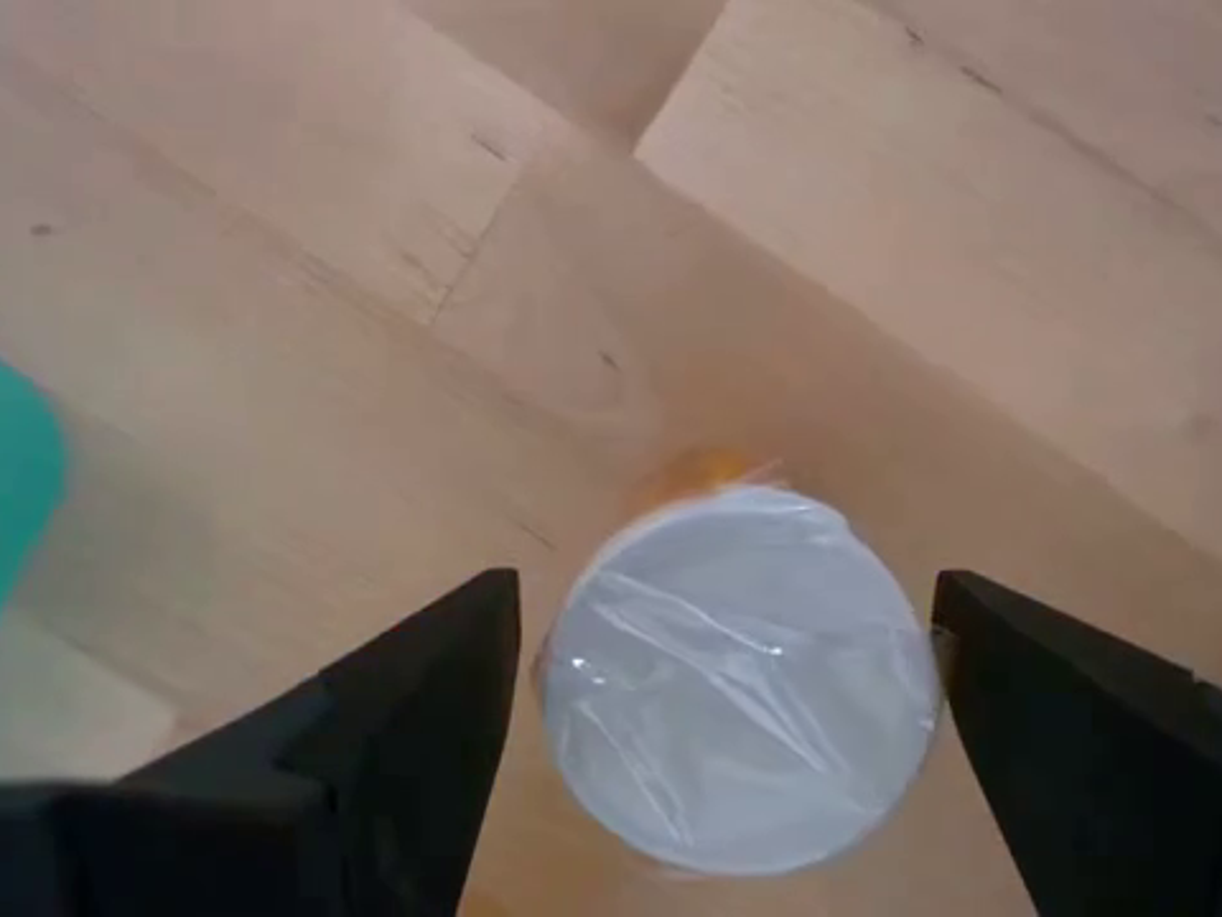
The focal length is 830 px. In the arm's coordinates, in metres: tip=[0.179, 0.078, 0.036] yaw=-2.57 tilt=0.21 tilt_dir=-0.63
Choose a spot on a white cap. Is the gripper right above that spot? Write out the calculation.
White cap: at (737, 689)
Where the gripper would land: (741, 593)
Gap right in the image: about -0.001 m
Gap up in the image: about -0.005 m
Image right, in the arm's axes = (cos(yaw), sin(yaw)) = (cos(-2.57), sin(-2.57)) = (-0.841, -0.541)
Image up, in the arm's axes = (-sin(yaw), cos(yaw)) = (0.541, -0.841)
Move = gap right * image right + gap up * image up = -0.001 * (-0.841, -0.541) + (-0.005) * (0.541, -0.841) = (-0.002, 0.005) m
Goal = tip + move = (0.179, 0.078) + (-0.002, 0.005) = (0.177, 0.083) m
Distance to move = sqrt((-0.002)^2 + 0.005^2) = 0.005 m
Lined up (within 0.02 m)? 0.005 < 0.02, so yes
